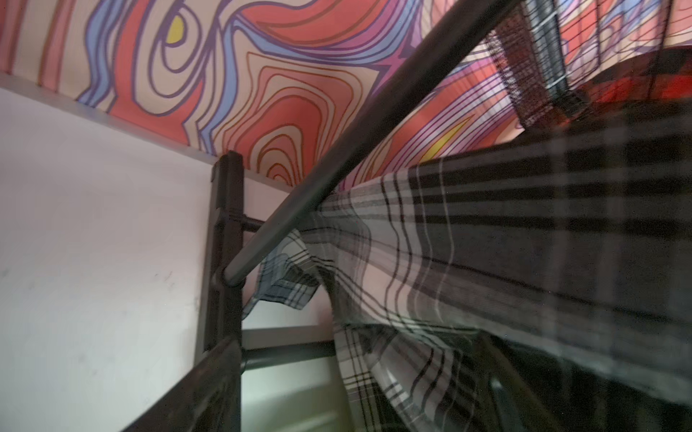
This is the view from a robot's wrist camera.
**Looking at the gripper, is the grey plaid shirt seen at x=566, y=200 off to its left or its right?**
right

